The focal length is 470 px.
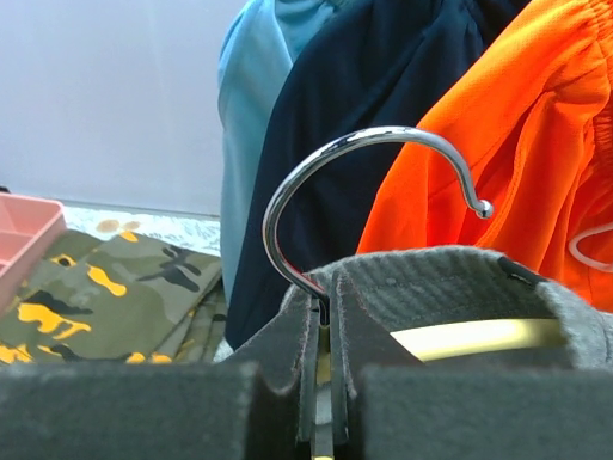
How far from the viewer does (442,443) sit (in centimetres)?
3.1

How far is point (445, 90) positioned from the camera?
314mm

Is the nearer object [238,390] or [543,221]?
[238,390]

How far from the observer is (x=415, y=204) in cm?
27.8

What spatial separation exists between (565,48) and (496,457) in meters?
0.265

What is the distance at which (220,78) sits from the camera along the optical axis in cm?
40.6

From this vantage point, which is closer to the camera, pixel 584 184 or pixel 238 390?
pixel 238 390

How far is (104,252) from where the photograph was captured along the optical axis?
27.75 inches

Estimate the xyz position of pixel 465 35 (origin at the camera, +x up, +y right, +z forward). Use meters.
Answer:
(0.129, 0.105, 0.302)

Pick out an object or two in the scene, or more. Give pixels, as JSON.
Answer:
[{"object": "grey waistband", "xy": [484, 290]}, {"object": "cream bar", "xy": [474, 342]}]

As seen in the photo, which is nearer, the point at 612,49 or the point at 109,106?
the point at 612,49

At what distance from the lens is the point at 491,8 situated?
302 mm

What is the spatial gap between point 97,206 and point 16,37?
299 mm

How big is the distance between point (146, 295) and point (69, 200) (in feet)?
1.237

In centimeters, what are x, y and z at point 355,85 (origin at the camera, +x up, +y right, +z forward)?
(10.4, 3.5, 33.6)

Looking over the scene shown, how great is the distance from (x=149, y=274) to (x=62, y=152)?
12.84 inches

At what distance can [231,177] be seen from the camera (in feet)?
1.572

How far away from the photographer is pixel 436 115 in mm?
251
